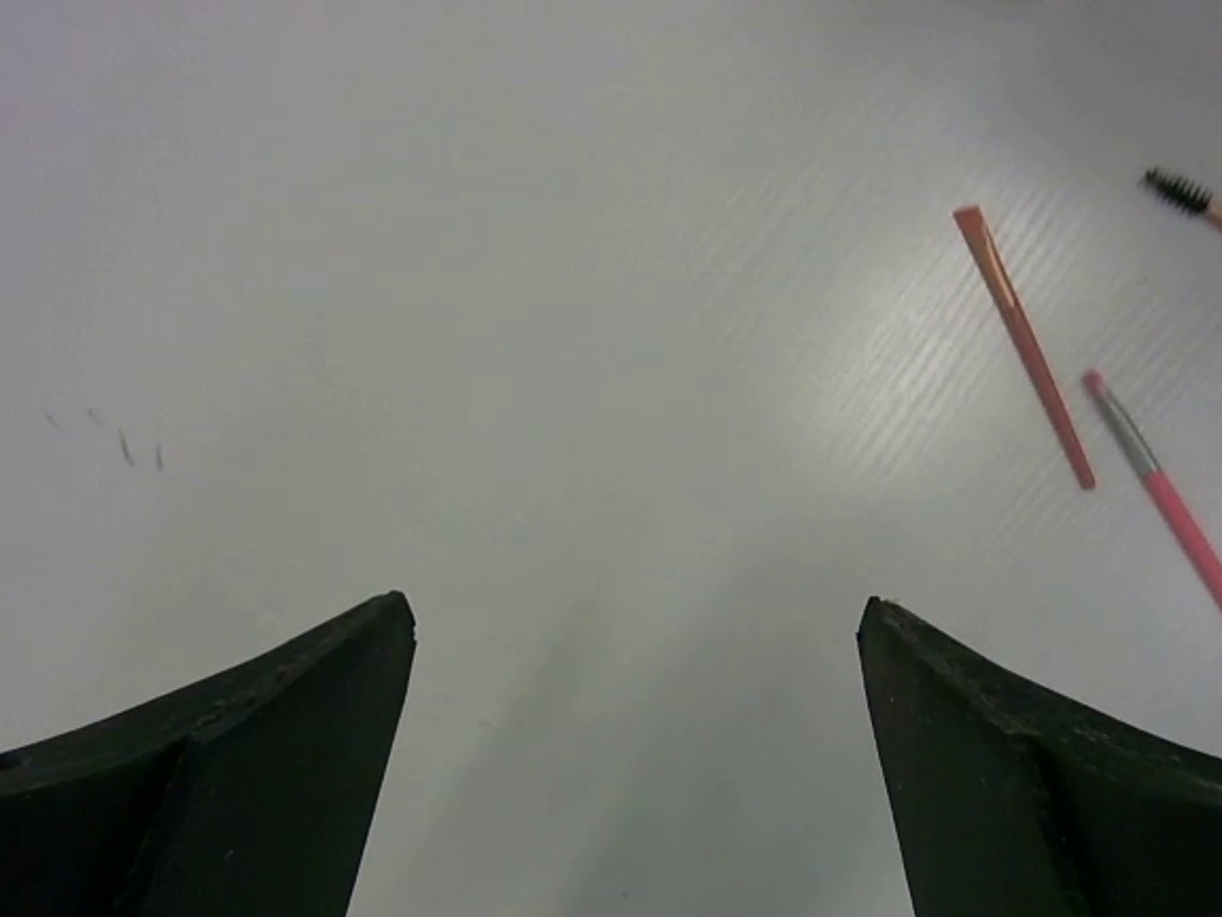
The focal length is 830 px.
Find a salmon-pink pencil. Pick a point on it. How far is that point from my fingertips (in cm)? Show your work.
Where the fingertips would meet: pixel (634, 614), depth ≈ 14.9 cm
Salmon-pink pencil: pixel (1023, 340), depth ≈ 28.2 cm
Ahead = object depth - fingertip depth = 28.2 - 14.9 = 13.3 cm
Right of the fingertips ≈ 12.7 cm
Down from the fingertips ≈ -7.6 cm
Total distance = √(ahead² + right² + down²) = √(13.3² + 12.7² + (-7.6)²) = 19.9 cm
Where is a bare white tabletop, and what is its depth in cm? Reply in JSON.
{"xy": [410, 257], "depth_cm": 32.7}
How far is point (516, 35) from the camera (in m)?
0.317
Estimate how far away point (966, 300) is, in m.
0.286
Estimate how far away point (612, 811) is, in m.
0.313
